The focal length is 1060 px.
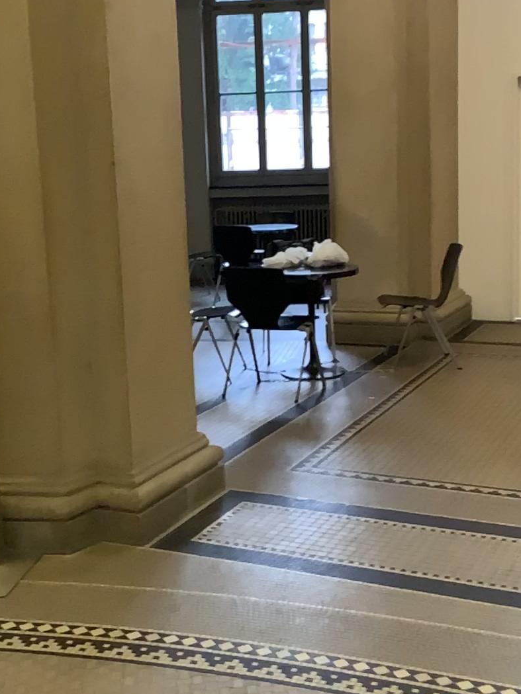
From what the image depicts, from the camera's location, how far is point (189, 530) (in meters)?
4.30

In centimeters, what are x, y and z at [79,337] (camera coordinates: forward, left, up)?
(413, 71, 4)

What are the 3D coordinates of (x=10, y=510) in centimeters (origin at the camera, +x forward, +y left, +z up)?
(416, 98, -64)

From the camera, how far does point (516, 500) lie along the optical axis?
4.46 metres

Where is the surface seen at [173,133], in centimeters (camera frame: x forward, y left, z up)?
(442, 36, 90)

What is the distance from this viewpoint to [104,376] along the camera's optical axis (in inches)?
165

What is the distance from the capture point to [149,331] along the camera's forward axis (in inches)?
171

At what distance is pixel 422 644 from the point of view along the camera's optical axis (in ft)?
10.8

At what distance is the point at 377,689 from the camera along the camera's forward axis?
3028 mm

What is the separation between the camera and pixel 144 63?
4180 millimetres

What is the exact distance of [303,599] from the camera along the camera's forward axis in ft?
11.9

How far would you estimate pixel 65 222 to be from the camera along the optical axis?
13.4ft
